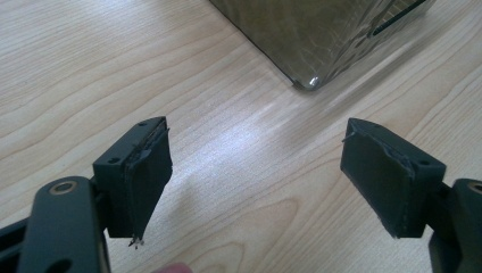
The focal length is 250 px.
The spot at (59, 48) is 0 inches above the table.
